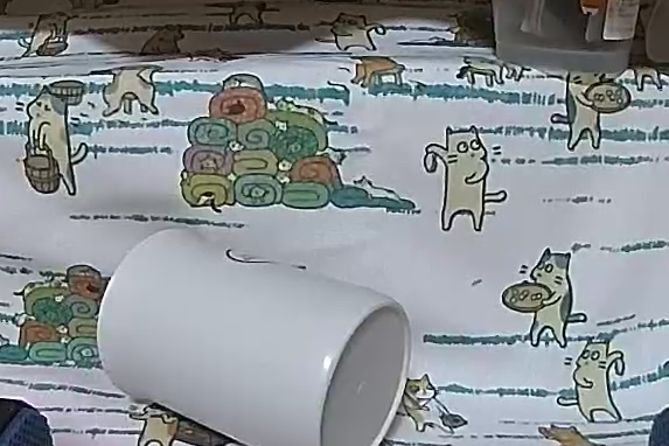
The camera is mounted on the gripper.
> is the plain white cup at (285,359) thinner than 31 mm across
no
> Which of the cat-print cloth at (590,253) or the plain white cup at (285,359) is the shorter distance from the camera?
The plain white cup, I think.
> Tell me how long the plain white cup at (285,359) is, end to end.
I make the plain white cup at (285,359) about 132 mm.
